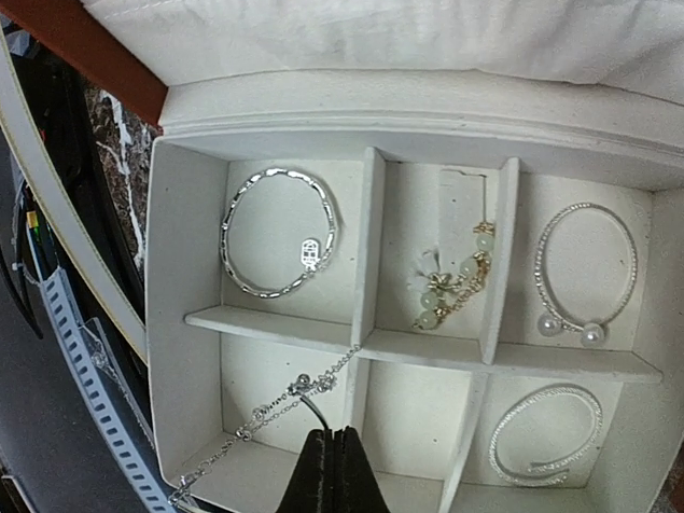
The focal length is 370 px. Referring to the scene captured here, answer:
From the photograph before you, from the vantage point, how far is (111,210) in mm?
218

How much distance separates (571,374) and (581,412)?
0.170ft

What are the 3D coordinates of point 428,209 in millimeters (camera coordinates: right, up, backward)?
(38, 21, -161)

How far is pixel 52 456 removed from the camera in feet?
0.89

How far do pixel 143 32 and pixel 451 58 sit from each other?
0.10 meters

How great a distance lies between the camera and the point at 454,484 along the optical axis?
13.5 cm

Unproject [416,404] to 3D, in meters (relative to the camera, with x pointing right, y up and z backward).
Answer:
(0.038, -0.074, -0.174)

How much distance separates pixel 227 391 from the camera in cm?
19.8

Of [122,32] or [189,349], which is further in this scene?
[189,349]

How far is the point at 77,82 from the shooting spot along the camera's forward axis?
0.731 feet

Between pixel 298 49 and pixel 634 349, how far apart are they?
19.2 centimetres

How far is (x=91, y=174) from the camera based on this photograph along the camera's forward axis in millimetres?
222

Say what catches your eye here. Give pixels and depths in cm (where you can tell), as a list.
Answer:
- pearl-tipped bangle (584,272)
- divider (276,323): 16.7 cm
- beaded bracelet (455,282)
- thin silvery chain (265,412)
- silver bangle (279,229)

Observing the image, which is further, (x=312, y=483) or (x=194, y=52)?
(x=194, y=52)

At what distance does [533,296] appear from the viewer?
0.15 m

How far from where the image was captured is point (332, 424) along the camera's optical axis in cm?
18.1

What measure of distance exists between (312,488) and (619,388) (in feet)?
0.54
